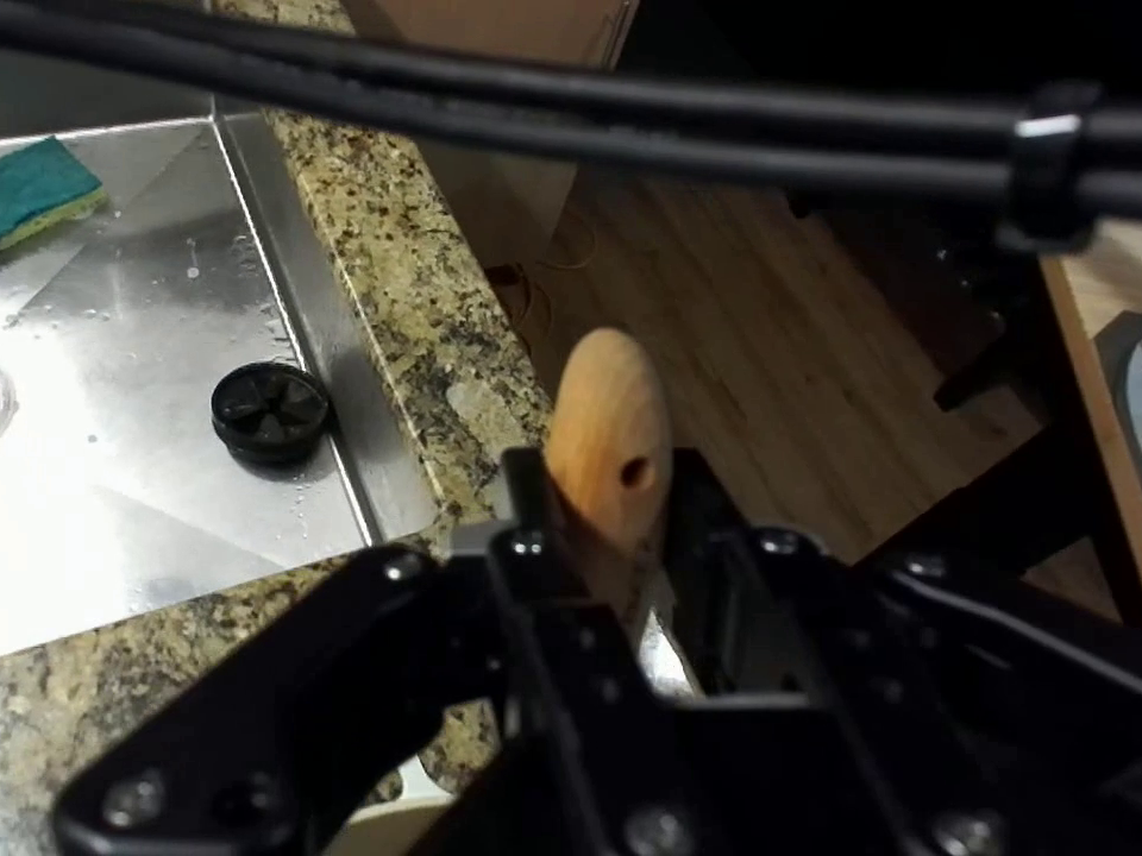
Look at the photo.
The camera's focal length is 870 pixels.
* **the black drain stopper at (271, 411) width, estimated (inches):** 3.4
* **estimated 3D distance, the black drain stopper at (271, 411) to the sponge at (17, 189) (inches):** 11.7
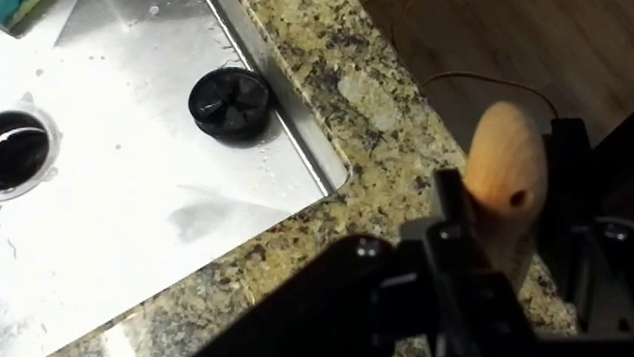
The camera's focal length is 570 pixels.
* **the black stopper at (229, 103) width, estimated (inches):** 3.5
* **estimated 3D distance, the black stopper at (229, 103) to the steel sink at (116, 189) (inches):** 5.8
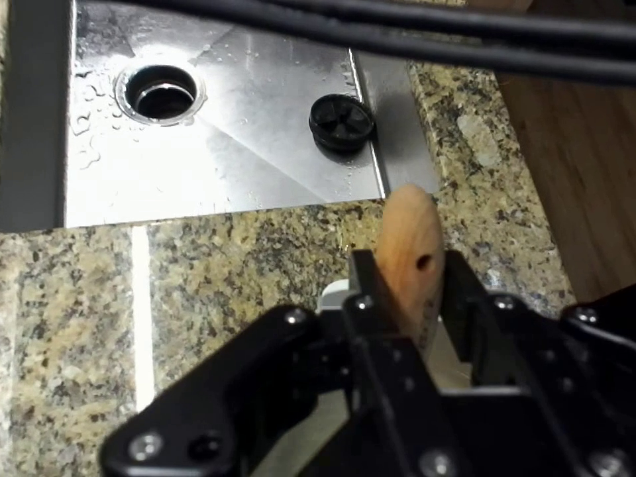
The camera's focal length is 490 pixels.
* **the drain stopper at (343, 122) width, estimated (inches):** 3.4
